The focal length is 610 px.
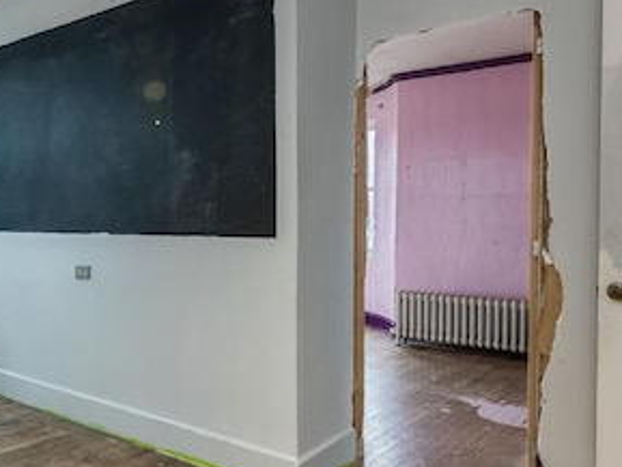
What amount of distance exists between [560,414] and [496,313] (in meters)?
3.25

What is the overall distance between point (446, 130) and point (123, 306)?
430cm

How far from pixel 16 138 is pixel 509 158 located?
454 cm

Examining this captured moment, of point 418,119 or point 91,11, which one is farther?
point 418,119

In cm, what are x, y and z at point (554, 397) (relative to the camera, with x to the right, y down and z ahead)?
(98, 69, 288)

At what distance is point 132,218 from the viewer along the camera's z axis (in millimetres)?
3271

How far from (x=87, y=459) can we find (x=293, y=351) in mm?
1260

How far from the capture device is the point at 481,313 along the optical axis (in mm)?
6113

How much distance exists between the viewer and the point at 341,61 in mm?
3150

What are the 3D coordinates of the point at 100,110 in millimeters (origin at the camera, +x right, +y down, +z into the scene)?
(-1232, -719, 3390)

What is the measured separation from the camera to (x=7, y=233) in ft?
12.8

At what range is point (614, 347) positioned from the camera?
8.76 ft

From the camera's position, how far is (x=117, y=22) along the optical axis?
331 cm

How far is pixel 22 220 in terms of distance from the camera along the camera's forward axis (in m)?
3.79

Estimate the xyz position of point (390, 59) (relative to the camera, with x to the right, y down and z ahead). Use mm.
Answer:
(696, -1669, 6155)

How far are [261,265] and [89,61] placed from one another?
1674 millimetres

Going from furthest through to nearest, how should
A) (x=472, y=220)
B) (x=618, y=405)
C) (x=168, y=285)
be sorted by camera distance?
(x=472, y=220), (x=168, y=285), (x=618, y=405)

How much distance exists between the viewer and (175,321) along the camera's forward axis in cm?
317

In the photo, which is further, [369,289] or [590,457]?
[369,289]

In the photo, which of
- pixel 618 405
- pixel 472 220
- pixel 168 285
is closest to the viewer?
pixel 618 405

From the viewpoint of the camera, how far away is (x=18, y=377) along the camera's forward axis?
3.84 meters

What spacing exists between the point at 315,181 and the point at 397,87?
4.26m

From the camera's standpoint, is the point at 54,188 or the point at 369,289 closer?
the point at 54,188
